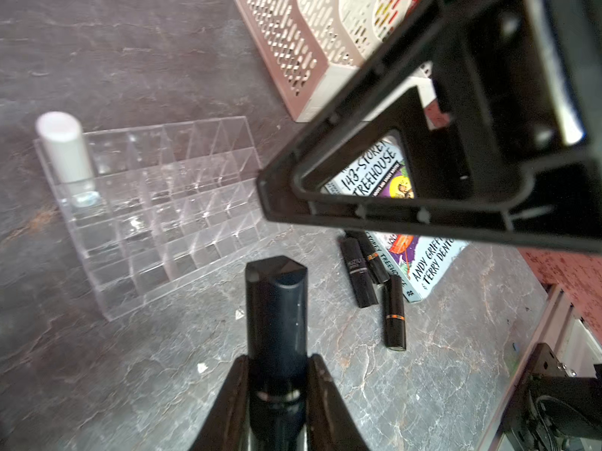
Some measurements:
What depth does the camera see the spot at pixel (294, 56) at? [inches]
Roughly 14 inches from the viewpoint.
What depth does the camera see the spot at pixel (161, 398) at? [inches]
Roughly 7 inches from the viewpoint.
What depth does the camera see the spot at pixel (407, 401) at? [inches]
Roughly 11 inches from the viewpoint.
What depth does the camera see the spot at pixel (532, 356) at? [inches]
Roughly 17 inches from the viewpoint.
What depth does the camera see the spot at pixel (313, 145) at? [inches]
Roughly 3 inches from the viewpoint.
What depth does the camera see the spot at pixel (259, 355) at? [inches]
Roughly 3 inches from the viewpoint.
